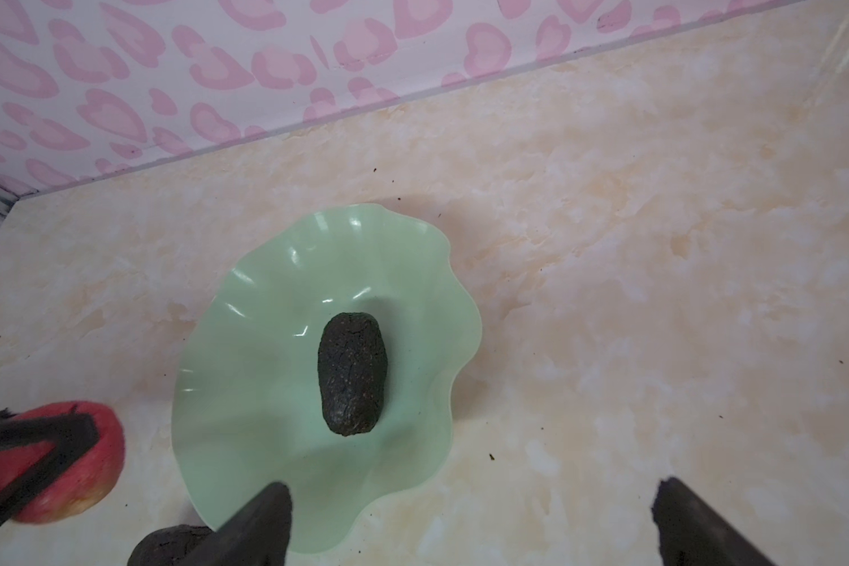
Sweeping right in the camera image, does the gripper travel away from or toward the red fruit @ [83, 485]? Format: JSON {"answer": "away from"}
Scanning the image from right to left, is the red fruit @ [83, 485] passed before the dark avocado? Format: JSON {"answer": "no"}
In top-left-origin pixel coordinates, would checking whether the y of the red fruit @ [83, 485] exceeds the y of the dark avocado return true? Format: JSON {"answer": "yes"}
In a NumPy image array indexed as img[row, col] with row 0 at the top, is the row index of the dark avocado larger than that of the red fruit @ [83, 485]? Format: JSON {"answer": "no"}
